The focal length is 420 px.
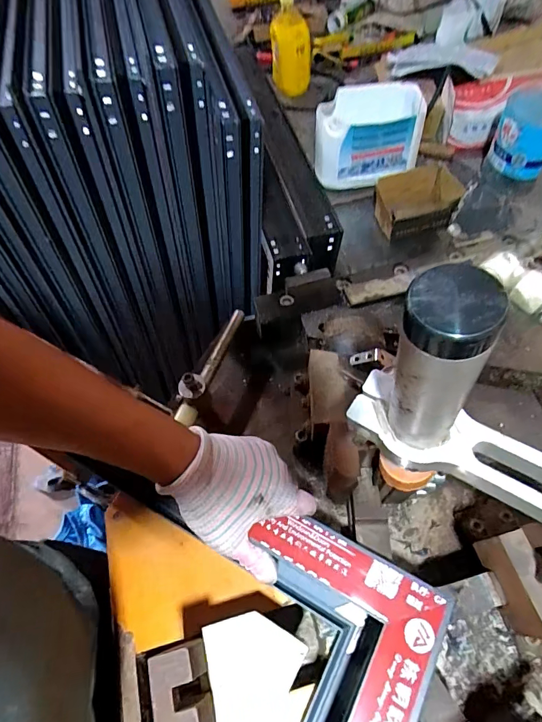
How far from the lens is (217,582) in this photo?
0.413 meters

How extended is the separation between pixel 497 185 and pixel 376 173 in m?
0.247

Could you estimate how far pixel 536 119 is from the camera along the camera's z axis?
2.450 ft

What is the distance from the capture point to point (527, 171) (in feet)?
2.663

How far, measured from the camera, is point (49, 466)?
4.559 ft

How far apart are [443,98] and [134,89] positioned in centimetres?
72.4

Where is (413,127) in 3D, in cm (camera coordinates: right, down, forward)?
(27.2, -44.7, 79.9)

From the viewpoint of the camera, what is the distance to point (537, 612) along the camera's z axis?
30.0 centimetres

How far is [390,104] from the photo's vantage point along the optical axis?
2.850 feet

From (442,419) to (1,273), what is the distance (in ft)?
2.849

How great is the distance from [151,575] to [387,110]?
37.04 inches

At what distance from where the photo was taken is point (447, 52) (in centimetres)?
104.9

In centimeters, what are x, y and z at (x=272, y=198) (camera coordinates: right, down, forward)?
(0.4, -31.8, 81.6)

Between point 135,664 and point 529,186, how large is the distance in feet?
3.287

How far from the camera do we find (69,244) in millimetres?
638

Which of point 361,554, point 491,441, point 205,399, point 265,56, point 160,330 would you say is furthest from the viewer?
point 265,56

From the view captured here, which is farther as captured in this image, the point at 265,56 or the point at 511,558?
the point at 265,56

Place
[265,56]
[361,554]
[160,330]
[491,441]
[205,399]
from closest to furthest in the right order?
[491,441] → [361,554] → [205,399] → [160,330] → [265,56]

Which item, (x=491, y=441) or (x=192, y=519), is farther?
(x=192, y=519)

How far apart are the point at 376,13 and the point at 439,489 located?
1.544 metres

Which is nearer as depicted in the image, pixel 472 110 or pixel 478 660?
pixel 478 660

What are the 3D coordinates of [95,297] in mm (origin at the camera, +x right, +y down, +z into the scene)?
(-306, -111, 731)

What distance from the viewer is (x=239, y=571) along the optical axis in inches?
16.43
